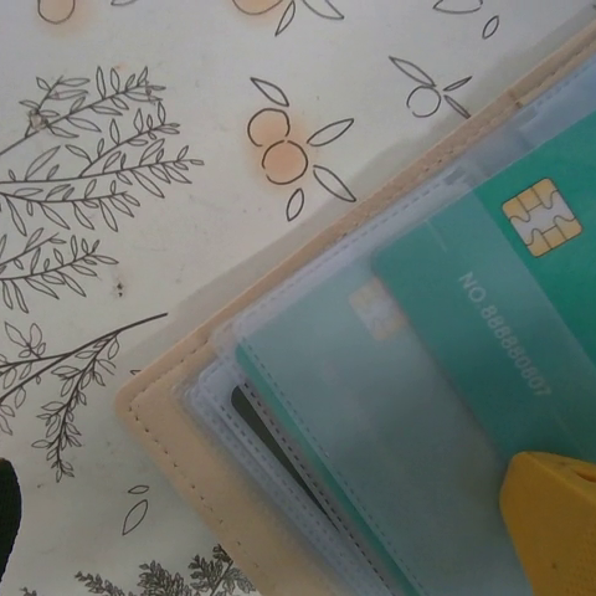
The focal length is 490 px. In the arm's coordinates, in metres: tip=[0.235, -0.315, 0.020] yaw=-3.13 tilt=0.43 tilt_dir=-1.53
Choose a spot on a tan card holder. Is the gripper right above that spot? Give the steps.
Tan card holder: pixel (261, 539)
Where the gripper would land: (259, 475)
Gap right in the image ≈ 0.000 m
Gap up in the image ≈ -0.018 m
Image right, in the arm's axes = (cos(yaw), sin(yaw)) = (cos(-3.13), sin(-3.13)) = (-1.000, -0.012)
Image up, in the arm's axes = (-sin(yaw), cos(yaw)) = (0.012, -1.000)
Move = gap right × image right + gap up × image up = 0.000 × (-1.000, -0.012) + (-0.018) × (0.012, -1.000) = (0.000, 0.018) m
Target = tip + move = (0.235, -0.315) + (0.000, 0.018) = (0.235, -0.297) m
Length of the move = √(0.000² + 0.018²) = 0.018 m
Lined up (within 0.02 m)? 0.018 < 0.02, so yes
